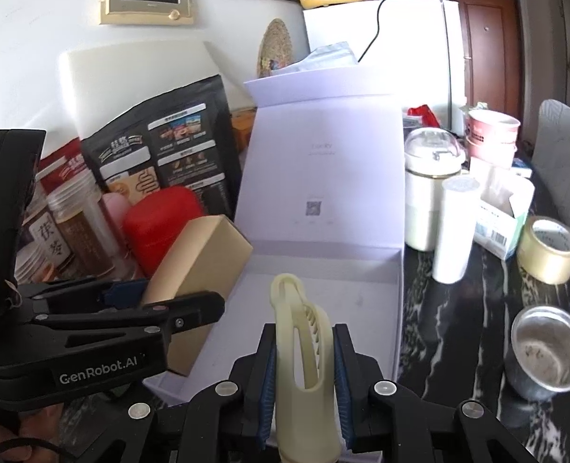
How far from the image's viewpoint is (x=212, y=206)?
1.335 feet

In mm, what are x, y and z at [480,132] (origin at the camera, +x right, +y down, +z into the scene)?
(284, -154, 341)

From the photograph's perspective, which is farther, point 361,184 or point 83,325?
point 361,184

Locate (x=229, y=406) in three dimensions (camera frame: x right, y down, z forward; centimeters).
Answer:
(-1.6, 4.6, 6.7)

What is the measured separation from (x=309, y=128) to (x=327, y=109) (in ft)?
0.136

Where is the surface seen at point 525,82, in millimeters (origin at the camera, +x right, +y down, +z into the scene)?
(2717, -1830, 2178)

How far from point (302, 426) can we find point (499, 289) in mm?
338

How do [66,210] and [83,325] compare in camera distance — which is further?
[66,210]

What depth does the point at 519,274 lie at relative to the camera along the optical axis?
0.302 meters

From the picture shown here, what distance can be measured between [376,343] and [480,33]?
3.851 metres

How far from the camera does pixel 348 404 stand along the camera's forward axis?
68mm

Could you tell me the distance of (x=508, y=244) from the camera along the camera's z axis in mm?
315

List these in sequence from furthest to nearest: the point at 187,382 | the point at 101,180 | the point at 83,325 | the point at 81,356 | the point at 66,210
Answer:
the point at 101,180, the point at 187,382, the point at 66,210, the point at 83,325, the point at 81,356

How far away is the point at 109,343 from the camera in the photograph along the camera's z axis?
3.41 inches

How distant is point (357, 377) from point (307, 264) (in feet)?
0.971

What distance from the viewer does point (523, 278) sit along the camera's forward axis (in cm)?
29.3

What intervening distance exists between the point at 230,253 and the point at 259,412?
0.131 m

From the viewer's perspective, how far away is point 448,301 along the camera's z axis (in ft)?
0.994

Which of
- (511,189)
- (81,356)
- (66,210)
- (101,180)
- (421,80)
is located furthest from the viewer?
(421,80)

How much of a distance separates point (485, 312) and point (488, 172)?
0.687 ft

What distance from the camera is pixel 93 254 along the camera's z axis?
254 millimetres

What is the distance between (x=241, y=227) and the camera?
0.392 metres

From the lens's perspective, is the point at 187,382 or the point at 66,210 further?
the point at 187,382
